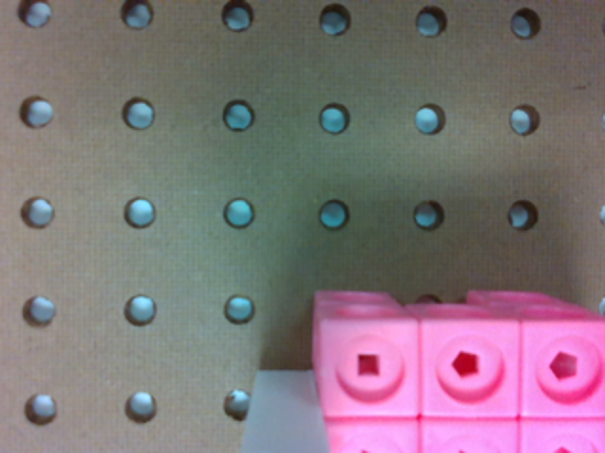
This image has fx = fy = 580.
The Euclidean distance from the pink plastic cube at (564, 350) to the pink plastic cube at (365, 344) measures 4.0 centimetres.
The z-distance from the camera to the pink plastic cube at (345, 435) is 11.7 centimetres.
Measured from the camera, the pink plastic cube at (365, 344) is 11.7 centimetres away.
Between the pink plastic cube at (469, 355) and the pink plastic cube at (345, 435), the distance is 3.0 centimetres.
